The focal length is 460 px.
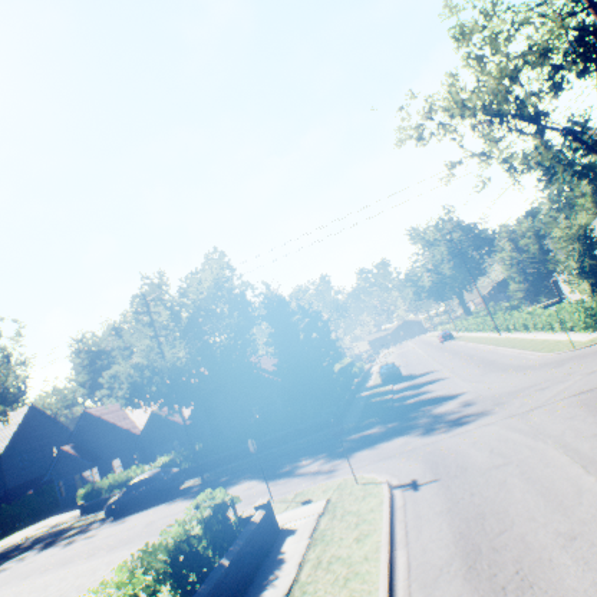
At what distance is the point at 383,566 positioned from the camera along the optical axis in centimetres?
935

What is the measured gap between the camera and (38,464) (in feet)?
162

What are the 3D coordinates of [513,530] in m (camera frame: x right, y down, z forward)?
(3.93, 4.27, 9.15)

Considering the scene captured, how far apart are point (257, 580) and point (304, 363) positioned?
69.3 ft

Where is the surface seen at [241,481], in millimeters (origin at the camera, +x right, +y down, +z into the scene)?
(-2966, 9106, 23552)

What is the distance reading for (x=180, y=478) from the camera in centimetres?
2749

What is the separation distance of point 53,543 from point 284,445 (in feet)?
46.9

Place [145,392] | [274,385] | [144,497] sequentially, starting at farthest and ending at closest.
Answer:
[274,385] > [145,392] > [144,497]

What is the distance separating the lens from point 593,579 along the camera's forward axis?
701 centimetres

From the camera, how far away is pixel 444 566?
346 inches

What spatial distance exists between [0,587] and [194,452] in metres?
10.8

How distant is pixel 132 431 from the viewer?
42.3 meters

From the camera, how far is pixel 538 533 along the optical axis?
8.71 metres

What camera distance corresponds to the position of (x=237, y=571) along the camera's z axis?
10782 millimetres

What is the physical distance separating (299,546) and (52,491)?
44068mm

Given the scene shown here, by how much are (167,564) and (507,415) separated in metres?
12.6

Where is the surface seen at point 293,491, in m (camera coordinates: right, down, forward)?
(-0.29, 7.24, 17.91)

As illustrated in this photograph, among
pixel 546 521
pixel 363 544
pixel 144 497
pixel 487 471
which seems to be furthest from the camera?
pixel 144 497

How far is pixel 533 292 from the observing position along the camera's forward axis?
77154 mm

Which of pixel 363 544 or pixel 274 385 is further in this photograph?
pixel 274 385

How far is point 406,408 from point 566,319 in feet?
41.0

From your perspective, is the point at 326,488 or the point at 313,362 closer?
the point at 326,488

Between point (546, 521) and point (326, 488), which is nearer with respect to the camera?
point (546, 521)
